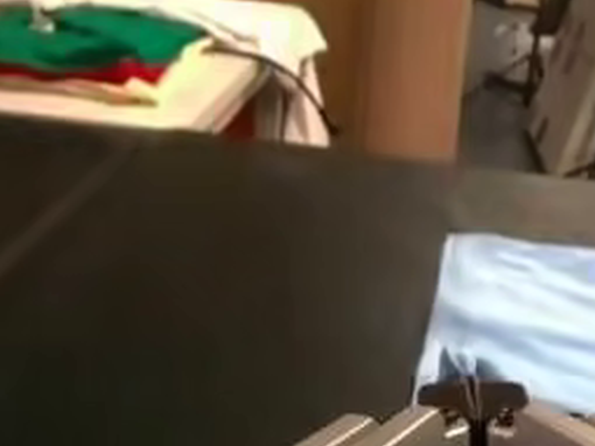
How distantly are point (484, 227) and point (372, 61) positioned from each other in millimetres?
1482

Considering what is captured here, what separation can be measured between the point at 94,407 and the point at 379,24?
1.636 metres

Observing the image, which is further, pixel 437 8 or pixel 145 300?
pixel 437 8

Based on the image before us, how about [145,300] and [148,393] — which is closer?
[148,393]

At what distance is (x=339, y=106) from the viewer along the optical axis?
2004mm

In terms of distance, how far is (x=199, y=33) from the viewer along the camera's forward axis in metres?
0.867

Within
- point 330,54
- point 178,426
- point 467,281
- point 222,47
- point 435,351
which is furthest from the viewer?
point 330,54

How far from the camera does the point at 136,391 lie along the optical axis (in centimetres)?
36.1

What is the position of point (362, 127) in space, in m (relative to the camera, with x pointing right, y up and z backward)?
(0.179, 0.254, -2.037)

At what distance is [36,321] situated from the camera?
0.409m

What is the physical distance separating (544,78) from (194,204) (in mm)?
2830

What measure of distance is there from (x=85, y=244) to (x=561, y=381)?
0.284m

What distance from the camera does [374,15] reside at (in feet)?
6.184

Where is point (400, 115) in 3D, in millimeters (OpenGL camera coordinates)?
(242, 249, -1766)

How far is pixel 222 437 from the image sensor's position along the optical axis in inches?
13.10

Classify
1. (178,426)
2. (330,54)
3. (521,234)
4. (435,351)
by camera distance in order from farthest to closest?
(330,54), (521,234), (435,351), (178,426)

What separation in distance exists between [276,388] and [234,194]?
20.7 cm

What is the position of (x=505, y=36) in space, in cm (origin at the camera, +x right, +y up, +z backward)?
(123.3, 111.0, -440.1)

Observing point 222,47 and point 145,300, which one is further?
point 222,47

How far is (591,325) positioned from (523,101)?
321.2 cm

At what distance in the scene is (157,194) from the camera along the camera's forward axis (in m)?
0.539

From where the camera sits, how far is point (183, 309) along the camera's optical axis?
1.375 feet

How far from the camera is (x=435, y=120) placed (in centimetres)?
157.1
